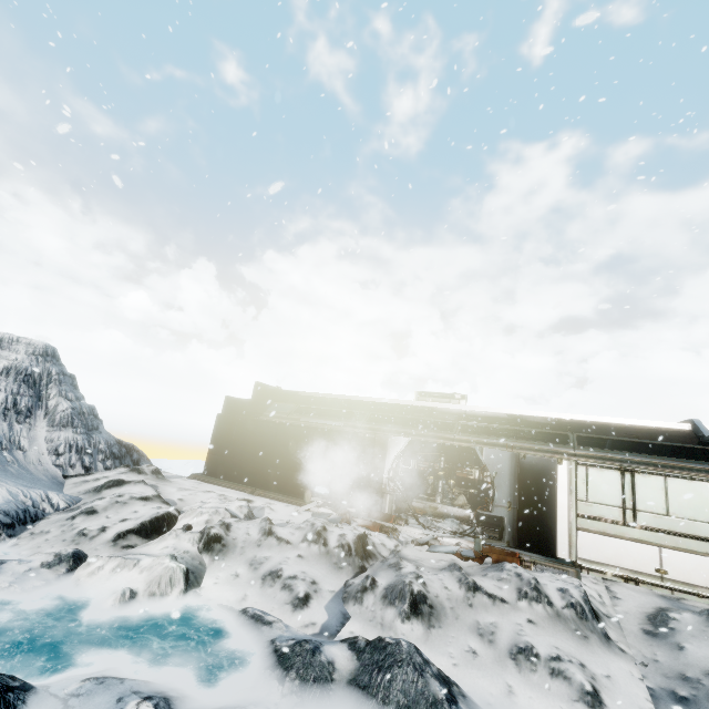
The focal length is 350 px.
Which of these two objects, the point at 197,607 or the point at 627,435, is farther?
the point at 627,435

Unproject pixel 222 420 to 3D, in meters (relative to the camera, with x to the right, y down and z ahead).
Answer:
(-6.13, 3.05, 16.41)

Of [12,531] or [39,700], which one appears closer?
[39,700]

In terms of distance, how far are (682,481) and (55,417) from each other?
20.5m

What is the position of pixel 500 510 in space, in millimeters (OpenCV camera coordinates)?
(4315, 4610, 10500)

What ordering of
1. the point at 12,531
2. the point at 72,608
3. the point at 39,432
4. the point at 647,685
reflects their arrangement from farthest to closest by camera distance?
the point at 39,432 → the point at 12,531 → the point at 72,608 → the point at 647,685

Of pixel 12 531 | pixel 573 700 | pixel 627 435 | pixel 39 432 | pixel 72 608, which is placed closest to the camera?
pixel 573 700

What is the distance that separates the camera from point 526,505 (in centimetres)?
1066

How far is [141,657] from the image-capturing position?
545 cm

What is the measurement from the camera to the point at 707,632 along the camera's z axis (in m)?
6.72

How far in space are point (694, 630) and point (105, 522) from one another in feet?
42.8

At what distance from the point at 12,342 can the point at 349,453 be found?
14450mm

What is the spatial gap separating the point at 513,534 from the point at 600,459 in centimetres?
340

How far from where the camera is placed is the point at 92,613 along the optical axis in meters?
6.19

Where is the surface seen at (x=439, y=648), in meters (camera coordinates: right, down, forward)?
(1.48, 5.12, 6.17)

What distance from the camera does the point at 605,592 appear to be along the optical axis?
28.5 ft

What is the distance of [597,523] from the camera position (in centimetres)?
973

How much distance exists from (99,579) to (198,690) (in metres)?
3.62

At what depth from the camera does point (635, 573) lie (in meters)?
9.13

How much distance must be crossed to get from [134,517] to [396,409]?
398 inches

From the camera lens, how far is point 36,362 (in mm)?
14398

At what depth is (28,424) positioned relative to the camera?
12898mm

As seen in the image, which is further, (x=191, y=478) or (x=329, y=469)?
(x=191, y=478)
